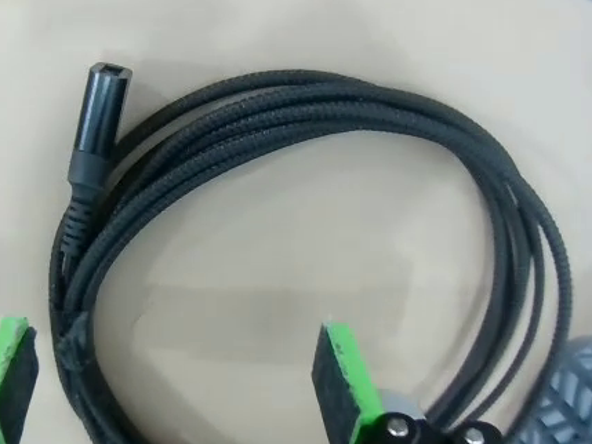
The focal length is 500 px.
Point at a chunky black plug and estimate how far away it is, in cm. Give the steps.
Position in the image: (106, 80)
Endpoints: (72, 156), (111, 164)
Apparent span = √((111 − 72)² + (164 − 156)²) = 40 px
True span ≈ 1.0 cm
Distance from the camera = focal length × true span ÷ apparent span = 500 × 1.0 ÷ 40 = 12.5 cm
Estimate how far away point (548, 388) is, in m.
0.172
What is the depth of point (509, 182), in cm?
14.1
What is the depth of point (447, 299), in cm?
16.1
